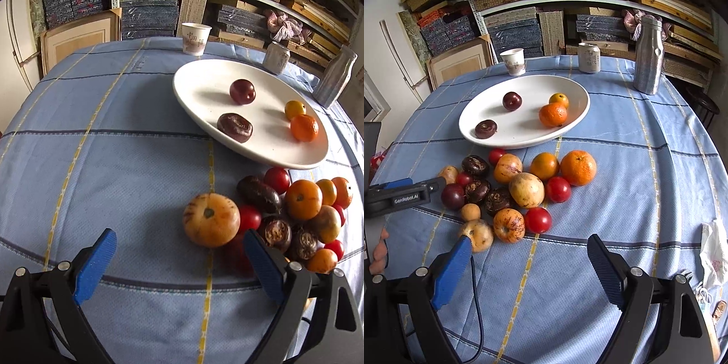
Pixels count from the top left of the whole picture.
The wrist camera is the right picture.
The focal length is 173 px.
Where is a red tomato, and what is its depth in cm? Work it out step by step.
Position in the image: (538, 220)
Opposite edges: (524, 222), (551, 218)
Size in the image = √((551 − 524)² + (222 − 218)²) = 27 px
Real size ≈ 3.1 cm
Distance = focal length × real size / size in the image = 173 × 3.1 / 27 = 19.9 cm
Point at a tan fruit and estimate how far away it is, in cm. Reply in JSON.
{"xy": [477, 233], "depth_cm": 19.1}
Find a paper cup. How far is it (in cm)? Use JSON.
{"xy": [514, 62], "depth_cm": 41.0}
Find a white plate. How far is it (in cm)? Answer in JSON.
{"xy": [529, 89], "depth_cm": 36.1}
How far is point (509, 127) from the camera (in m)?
0.304
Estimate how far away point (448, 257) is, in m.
0.088
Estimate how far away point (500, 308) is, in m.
0.167
